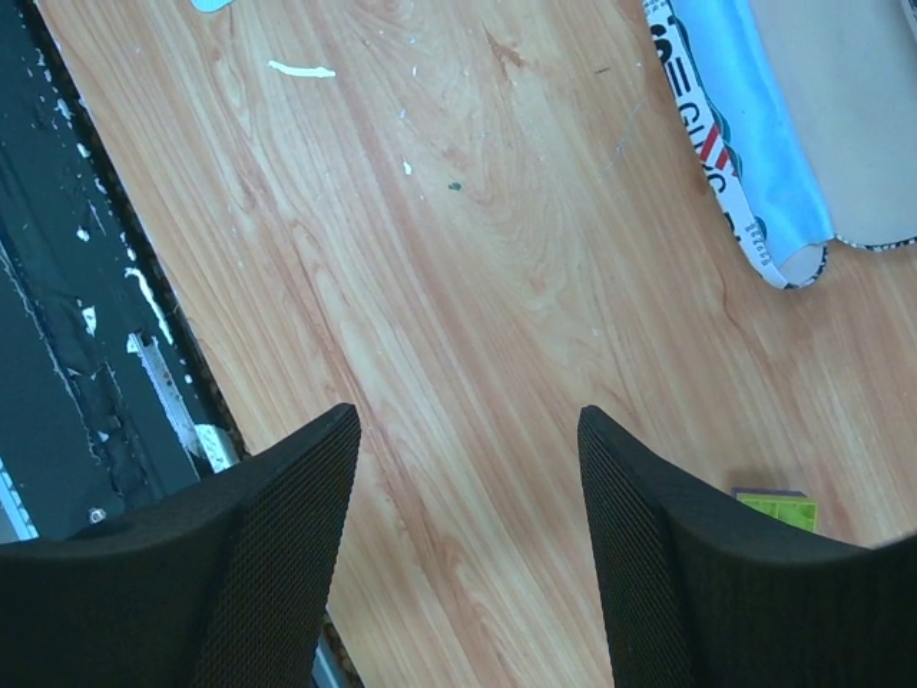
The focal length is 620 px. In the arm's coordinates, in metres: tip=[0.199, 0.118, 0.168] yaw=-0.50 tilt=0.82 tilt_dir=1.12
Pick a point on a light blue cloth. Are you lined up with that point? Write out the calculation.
Light blue cloth: pixel (721, 35)
Going straight down, the gripper lands at: (495, 364)
Error right in the picture ~ 0.100 m
Error up in the picture ~ 0.146 m
Picture right, in the arm's axes = (cos(yaw), sin(yaw)) = (cos(-0.50), sin(-0.50)) = (0.878, -0.479)
Picture up, in the arm's axes = (-sin(yaw), cos(yaw)) = (0.479, 0.878)
Move = error right * picture right + error up * picture up = 0.100 * (0.878, -0.479) + 0.146 * (0.479, 0.878) = (0.158, 0.080) m
Target = tip + move = (0.199, 0.118) + (0.158, 0.080) = (0.357, 0.198) m
Length of the move = sqrt(0.158**2 + 0.080**2) = 0.177 m
Lined up (within 0.02 m)? 0.177 >= 0.02, so no
